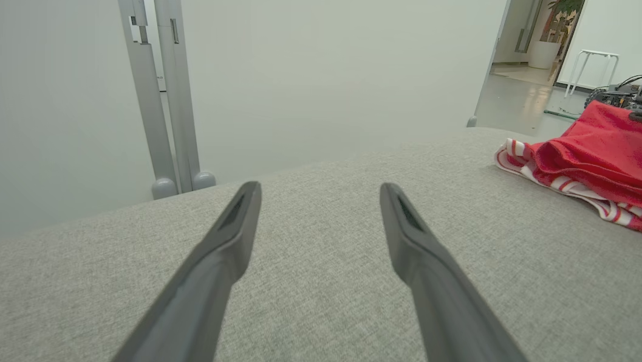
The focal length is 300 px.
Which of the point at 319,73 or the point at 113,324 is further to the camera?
the point at 319,73

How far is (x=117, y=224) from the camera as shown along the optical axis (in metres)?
0.222

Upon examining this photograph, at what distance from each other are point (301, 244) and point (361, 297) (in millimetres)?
56

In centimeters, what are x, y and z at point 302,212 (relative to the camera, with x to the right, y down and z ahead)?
(-1.5, 2.5, 24.2)

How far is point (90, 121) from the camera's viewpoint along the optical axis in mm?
435

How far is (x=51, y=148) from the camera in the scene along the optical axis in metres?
0.419

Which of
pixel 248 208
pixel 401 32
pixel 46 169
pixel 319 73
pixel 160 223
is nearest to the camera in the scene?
pixel 248 208

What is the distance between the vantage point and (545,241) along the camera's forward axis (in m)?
0.225

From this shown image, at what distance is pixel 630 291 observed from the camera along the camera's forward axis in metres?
0.187

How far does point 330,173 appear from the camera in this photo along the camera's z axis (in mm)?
322

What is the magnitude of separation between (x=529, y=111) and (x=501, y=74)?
159.9cm

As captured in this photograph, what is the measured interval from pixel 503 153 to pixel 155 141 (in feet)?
1.717

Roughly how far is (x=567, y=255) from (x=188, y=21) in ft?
1.785

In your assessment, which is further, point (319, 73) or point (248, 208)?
point (319, 73)

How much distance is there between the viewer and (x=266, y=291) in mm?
166

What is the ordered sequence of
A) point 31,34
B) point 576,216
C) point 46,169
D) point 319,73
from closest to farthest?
point 576,216 → point 31,34 → point 46,169 → point 319,73

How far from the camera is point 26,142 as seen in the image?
398 millimetres

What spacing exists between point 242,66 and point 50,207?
15.48 inches

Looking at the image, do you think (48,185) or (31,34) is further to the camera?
(48,185)

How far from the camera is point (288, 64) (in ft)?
1.902

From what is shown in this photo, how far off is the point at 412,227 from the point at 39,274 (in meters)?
0.215

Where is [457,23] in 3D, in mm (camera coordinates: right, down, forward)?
(380, -439, 824)

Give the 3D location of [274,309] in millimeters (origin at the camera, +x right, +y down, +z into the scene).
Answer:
(-24, 67, 155)
